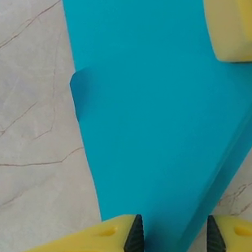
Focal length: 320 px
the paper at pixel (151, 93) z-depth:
10.1cm.
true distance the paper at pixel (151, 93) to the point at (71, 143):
3.7cm.
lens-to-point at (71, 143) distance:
12.0cm.
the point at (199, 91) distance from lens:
9.1cm.
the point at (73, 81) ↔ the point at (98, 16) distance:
2.5cm.
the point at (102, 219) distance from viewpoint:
11.6cm.
